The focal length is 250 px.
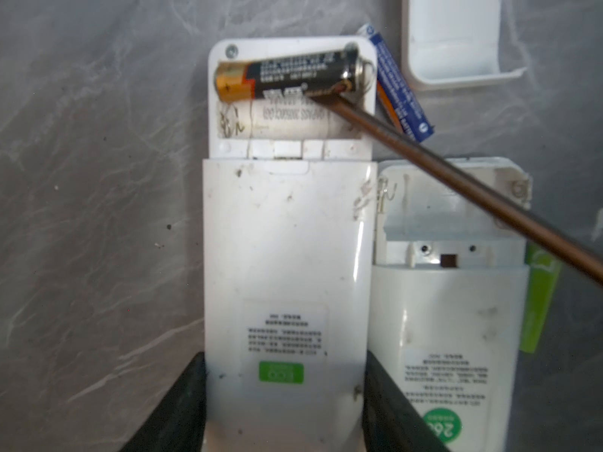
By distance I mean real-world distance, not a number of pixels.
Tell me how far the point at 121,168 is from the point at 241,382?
0.095 m

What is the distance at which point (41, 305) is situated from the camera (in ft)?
0.383

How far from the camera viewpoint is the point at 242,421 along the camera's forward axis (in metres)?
0.086

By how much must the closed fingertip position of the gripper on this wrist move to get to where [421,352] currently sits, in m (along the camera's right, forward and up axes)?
(0.052, 0.004, 0.005)

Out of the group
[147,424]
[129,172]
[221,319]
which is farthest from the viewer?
[129,172]

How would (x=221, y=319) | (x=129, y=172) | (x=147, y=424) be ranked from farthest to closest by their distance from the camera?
(x=129, y=172), (x=221, y=319), (x=147, y=424)

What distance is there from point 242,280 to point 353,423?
0.190 feet

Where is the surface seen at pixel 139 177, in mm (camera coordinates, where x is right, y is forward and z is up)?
(-71, 106, 20)

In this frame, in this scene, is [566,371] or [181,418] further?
[566,371]

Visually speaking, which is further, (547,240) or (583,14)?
(583,14)

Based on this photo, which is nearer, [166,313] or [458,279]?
[458,279]

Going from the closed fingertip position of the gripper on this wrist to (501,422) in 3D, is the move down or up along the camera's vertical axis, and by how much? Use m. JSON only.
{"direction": "down", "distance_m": 0.020}

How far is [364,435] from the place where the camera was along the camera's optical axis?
92mm

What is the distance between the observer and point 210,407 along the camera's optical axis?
0.086 m

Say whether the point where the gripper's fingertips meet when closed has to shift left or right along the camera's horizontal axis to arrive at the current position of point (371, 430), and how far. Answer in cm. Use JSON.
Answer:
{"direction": "right", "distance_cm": 3.0}

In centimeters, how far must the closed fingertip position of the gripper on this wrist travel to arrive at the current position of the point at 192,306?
5.0

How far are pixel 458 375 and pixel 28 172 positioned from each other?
0.198m

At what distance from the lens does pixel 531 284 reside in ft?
0.335

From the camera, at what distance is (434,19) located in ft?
0.302

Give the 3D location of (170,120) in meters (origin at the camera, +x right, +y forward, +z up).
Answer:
(-0.055, 0.102, 0.041)

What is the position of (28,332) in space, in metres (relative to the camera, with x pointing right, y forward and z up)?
(-0.138, 0.119, -0.050)

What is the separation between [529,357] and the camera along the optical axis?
0.116 meters

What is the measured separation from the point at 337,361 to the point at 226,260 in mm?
47

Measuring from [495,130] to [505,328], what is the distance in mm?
68

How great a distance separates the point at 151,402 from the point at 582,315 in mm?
196

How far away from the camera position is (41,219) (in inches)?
4.33

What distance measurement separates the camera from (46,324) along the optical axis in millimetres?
118
